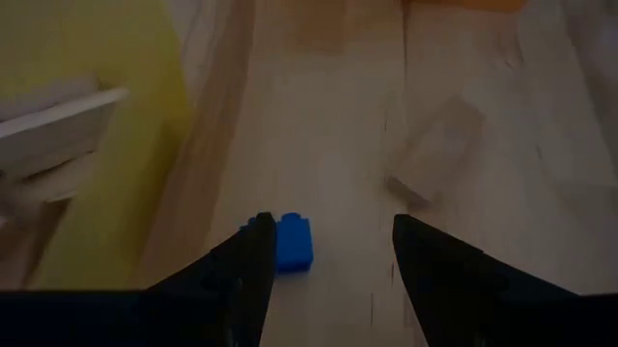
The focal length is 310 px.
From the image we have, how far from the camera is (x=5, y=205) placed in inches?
5.16

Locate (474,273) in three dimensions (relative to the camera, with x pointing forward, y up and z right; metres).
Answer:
(0.065, -0.021, 0.035)

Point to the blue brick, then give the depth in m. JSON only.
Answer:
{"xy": [292, 241], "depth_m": 0.138}

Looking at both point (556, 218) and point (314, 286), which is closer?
point (314, 286)

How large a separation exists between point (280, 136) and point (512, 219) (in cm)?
14.8

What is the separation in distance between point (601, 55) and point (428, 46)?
0.447 ft

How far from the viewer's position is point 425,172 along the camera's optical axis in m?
0.179

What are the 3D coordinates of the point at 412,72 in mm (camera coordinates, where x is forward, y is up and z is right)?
(228, 76, 74)

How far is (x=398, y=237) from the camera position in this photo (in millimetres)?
104

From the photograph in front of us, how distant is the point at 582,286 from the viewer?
16.7cm

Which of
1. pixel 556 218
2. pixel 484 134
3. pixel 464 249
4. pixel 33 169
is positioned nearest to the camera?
pixel 464 249

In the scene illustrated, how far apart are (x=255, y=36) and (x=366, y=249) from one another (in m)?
0.177

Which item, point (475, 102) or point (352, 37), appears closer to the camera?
point (475, 102)

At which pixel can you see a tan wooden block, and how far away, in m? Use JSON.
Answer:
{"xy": [435, 148], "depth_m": 0.186}

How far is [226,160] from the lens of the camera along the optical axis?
192 mm

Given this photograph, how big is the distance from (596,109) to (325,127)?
0.194 metres

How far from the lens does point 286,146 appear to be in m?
0.197

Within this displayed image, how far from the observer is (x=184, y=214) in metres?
0.176

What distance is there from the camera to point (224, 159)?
7.55 inches
